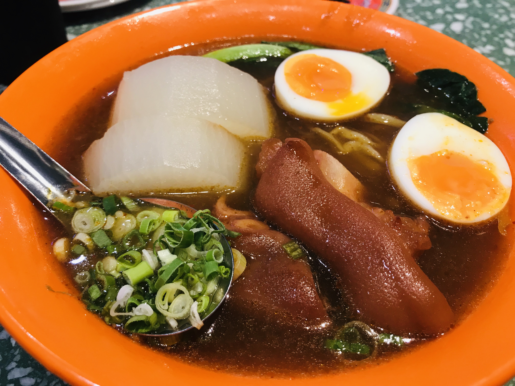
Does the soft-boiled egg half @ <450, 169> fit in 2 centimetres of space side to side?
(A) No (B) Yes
A
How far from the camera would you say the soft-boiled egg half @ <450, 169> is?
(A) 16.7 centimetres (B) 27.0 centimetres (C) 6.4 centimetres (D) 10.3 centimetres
A
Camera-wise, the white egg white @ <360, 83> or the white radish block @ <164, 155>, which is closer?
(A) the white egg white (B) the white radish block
B
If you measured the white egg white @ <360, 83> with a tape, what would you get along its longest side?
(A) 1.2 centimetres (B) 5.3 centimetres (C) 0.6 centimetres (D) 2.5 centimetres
B
